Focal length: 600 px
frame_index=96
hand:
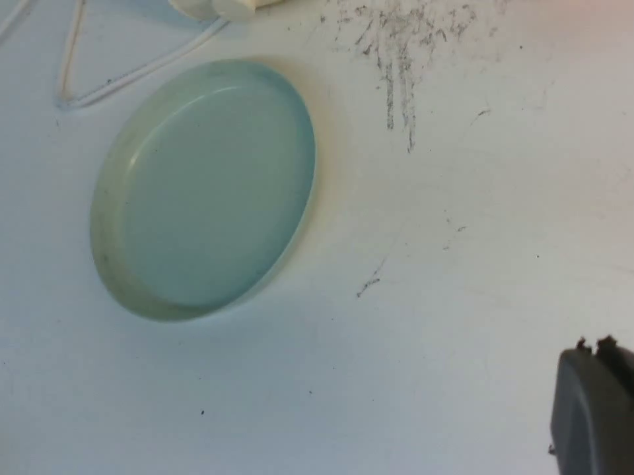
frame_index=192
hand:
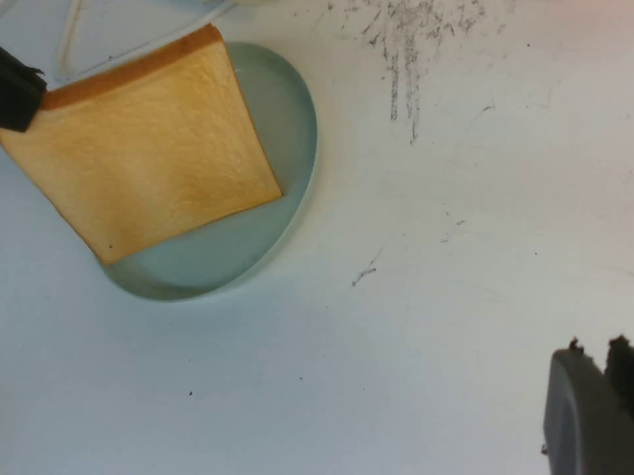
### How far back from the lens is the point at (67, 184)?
332 millimeters

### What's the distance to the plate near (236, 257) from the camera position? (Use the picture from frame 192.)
380 millimeters

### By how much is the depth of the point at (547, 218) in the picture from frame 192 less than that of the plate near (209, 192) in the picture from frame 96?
111 millimeters

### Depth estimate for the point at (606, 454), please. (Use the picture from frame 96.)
76 millimeters

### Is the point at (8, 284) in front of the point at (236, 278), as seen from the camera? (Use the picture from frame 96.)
no

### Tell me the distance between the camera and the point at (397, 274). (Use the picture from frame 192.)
333 millimeters

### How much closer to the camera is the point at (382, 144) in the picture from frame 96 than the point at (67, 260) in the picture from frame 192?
94 millimeters

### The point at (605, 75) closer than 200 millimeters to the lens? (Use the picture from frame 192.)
no

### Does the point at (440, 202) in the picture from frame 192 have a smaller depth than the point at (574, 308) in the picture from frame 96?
no

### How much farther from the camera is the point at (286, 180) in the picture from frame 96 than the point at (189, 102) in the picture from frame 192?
72 millimeters

